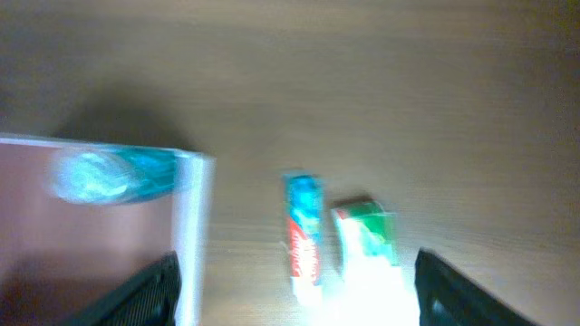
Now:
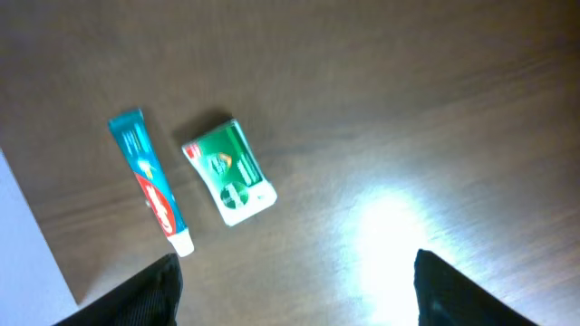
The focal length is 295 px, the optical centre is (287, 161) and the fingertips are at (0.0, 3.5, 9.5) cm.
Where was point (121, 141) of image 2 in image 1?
[287, 189]
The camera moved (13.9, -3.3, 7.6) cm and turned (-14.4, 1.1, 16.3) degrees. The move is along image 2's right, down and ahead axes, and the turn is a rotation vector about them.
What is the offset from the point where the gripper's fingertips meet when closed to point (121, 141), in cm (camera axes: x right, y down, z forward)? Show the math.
Match in image 1: (287, 189)
Lens distortion: small
With the camera's turn undone = (287, 189) rotated by (14.4, -1.1, -16.3) degrees = (279, 115)
Shift in x = 279 - 121 = 158 px
Pixels from centre = 279 - 287 = -8 px
Depth = (focal length * move right - pixels from centre * move ahead) / shift = (295 * 13.9 - (-8) * 7.6) / 158 = (4100.5 - (-60.8)) / 158 = 4161.3 / 158 = 26.3 cm
Right of the camera = (x - centre x) * depth / focal length = (121 - 287) * 26.3 / 295 = -14.8 cm
Down from the camera = (y - centre y) * depth / focal length = (141 - 161) * 26.3 / 295 = -1.8 cm
From the fingertips = (right, down, depth) - fingertips = (-14.8, -1.8, 26.3) - (0.0, 3.5, 9.5) = (-14.8, -5.3, 16.8) cm
Between the fingers? no
